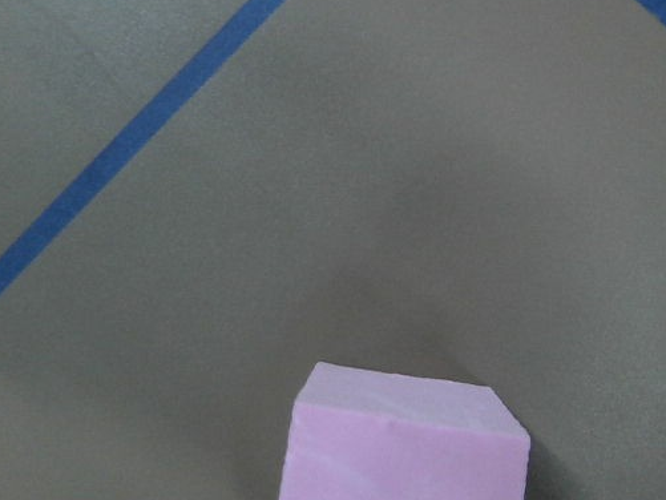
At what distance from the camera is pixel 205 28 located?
0.23m

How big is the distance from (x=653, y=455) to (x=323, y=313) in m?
0.13

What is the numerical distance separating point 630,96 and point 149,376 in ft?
0.67

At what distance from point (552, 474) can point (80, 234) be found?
193 mm

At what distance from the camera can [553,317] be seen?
0.22 metres

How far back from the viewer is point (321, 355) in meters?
0.23

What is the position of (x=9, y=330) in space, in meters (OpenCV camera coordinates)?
(-0.121, 0.030, 0.234)

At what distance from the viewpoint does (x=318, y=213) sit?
226 mm

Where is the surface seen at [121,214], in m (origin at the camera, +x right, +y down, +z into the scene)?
(-0.079, -0.013, 0.232)

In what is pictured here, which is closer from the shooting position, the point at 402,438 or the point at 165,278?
the point at 402,438

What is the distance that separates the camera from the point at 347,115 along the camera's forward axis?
22.6 cm

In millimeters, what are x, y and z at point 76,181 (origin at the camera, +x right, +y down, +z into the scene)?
(-97, -26, 233)

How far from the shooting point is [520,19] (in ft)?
0.72

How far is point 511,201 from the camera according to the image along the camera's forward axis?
0.22 metres

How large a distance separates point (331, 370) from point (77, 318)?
98 millimetres

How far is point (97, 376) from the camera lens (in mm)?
232

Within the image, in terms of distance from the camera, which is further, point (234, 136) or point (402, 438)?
point (234, 136)

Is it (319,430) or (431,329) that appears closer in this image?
(319,430)

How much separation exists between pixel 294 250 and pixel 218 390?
58mm

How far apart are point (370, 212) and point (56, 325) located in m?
0.12

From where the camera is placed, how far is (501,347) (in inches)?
8.71
